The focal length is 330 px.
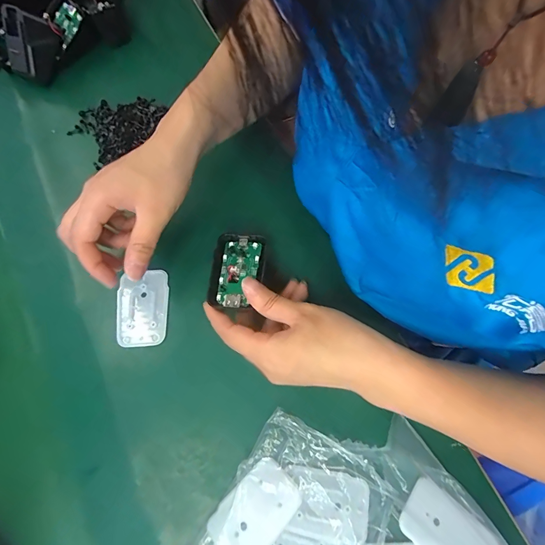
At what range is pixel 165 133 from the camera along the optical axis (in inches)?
9.85

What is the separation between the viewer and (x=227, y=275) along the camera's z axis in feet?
0.900

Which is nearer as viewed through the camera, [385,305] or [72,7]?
[385,305]

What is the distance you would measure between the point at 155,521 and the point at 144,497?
19 millimetres

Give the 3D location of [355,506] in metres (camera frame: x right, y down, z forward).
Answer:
(0.064, 0.180, 0.251)

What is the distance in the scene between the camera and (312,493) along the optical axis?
24.5 centimetres

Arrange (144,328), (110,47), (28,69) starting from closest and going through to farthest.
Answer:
(144,328) → (28,69) → (110,47)

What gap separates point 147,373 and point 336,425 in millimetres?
173

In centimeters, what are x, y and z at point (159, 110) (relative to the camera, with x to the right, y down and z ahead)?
(-12.7, -18.3, 36.8)

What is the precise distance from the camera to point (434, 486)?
0.824 feet

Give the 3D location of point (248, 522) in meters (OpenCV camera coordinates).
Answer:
(-0.018, 0.187, 0.244)

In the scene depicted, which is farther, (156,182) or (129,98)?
(129,98)

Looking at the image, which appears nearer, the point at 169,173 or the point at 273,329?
the point at 169,173

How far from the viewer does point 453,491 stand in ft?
0.826

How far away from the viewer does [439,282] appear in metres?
0.189

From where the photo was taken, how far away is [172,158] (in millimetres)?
243

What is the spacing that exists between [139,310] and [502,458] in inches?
11.73

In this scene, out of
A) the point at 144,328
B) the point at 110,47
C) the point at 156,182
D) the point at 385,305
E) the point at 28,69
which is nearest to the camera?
the point at 156,182

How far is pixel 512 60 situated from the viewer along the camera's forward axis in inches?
4.94

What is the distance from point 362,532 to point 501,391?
14.5 centimetres

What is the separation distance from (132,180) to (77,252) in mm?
68

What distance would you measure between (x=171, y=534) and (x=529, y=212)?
309mm

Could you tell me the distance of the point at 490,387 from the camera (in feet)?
0.720
